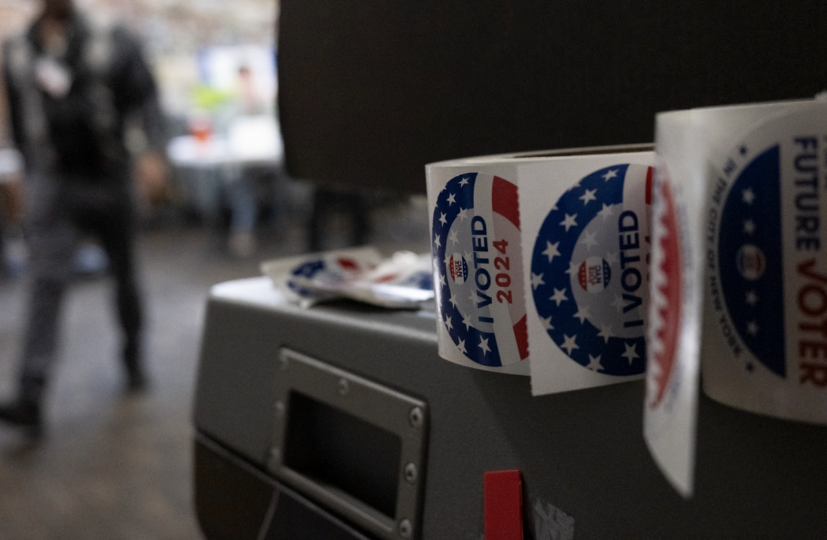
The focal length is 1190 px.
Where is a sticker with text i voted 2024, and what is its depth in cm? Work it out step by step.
Position in the image: (480, 268)
Opposite edges: (471, 174), (492, 366)
Size in pixels = √((492 - 471)² + (366 - 174)²) = 193 px
Physical size ≈ 5.0 cm
Distance from the camera = focal length · physical size / size in pixels = 1190 · 5.0 / 193 = 30.8 cm
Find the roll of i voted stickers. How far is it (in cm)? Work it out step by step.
Position in the image: (588, 267)
Opposite edges: (582, 387), (593, 150)
Size in pixels = √((593 - 582)² + (387 - 150)²) = 237 px
Physical size ≈ 5.8 cm
Distance from the camera = focal length · physical size / size in pixels = 1190 · 5.8 / 237 = 29.1 cm
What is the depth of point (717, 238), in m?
0.268
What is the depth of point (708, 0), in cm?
33.5
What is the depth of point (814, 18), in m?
0.315
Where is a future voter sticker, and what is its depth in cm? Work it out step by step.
Position in the image: (664, 293)
Opposite edges: (657, 407), (664, 167)
Size in pixels = √((664 - 657)² + (407 - 167)²) = 240 px
Physical size ≈ 5.0 cm
Distance from the camera = focal length · physical size / size in pixels = 1190 · 5.0 / 240 = 24.8 cm
